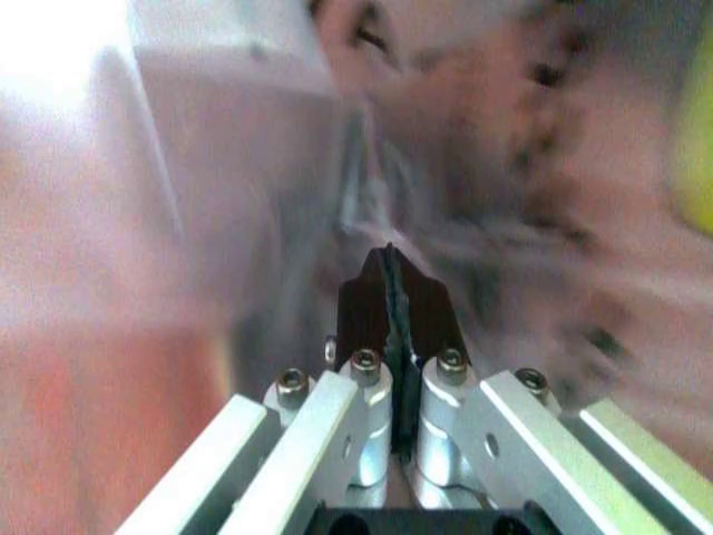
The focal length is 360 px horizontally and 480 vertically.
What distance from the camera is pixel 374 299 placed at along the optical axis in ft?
0.363
